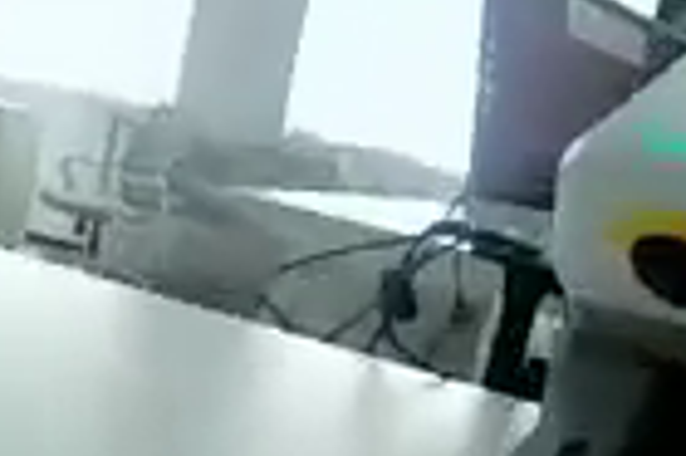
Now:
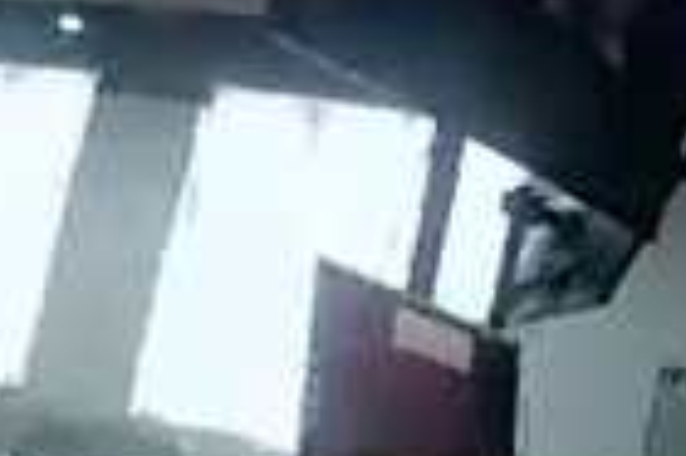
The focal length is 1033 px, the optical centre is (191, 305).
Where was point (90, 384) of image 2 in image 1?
[244, 104]
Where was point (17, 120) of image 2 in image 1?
out of view
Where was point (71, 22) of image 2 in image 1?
out of view
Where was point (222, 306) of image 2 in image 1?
[375, 21]
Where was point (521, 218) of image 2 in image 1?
out of view
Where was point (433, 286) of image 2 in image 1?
out of view
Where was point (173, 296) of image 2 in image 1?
[325, 11]
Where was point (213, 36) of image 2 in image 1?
out of view
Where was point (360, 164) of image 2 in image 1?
out of view
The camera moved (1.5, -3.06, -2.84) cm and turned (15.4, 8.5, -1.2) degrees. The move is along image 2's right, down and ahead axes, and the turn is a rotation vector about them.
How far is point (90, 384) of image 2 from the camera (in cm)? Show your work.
Match in image 1: (244, 104)
Lens distortion: small
With the camera's turn undone = (244, 104) rotated by (-15.4, -8.5, 1.2) degrees = (91, 384)
Parallax in x = 91 - 90 = 1 px, too small to triangulate
Depth ≈ 498.6 cm
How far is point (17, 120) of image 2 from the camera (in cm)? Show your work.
Match in image 1: out of view, so can't triangulate
Depth ≈ 543.1 cm
